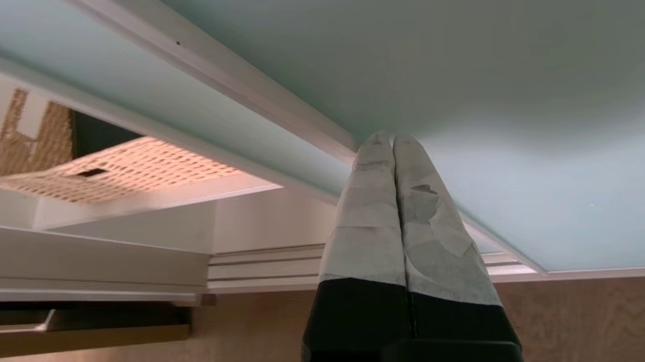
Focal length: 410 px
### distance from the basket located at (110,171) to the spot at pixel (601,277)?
838 millimetres

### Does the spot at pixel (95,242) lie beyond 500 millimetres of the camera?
Yes

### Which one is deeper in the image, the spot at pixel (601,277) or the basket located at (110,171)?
The spot at pixel (601,277)

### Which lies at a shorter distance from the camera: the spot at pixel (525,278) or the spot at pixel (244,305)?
The spot at pixel (525,278)

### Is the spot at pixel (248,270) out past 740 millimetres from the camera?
Yes

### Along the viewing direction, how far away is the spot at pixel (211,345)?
1174 millimetres

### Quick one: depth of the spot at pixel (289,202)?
1051 millimetres

